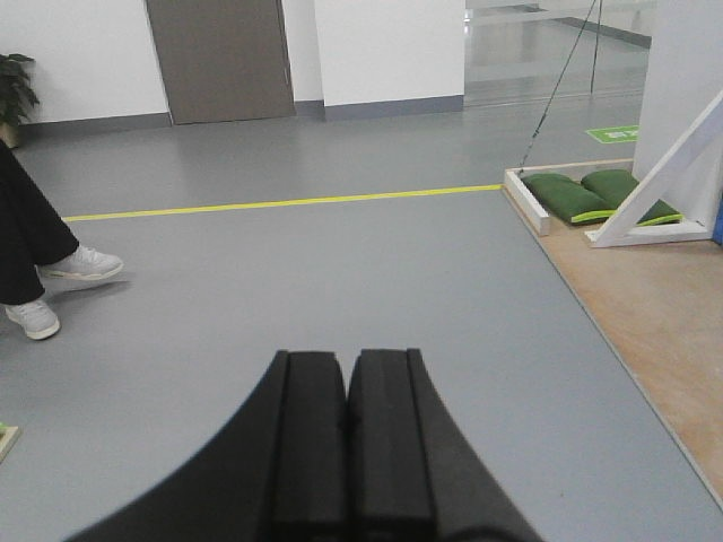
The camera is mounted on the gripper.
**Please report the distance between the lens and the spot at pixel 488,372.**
It's roughly 1.43 meters from the lens.

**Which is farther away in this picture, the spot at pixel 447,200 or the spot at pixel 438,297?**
The spot at pixel 447,200 is more distant.

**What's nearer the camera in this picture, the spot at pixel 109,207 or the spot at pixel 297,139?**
the spot at pixel 109,207

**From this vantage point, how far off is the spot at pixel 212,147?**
About 3.50 meters.

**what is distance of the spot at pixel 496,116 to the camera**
The depth is 3.55 meters.

